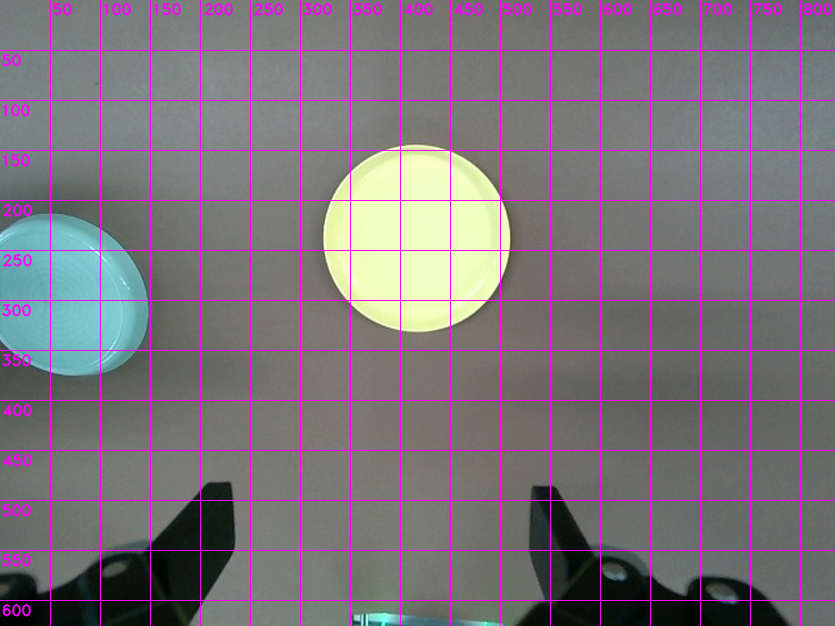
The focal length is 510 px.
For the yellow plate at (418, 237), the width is nineteen centimetres.
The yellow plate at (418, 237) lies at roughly fifty-two centimetres from the camera.
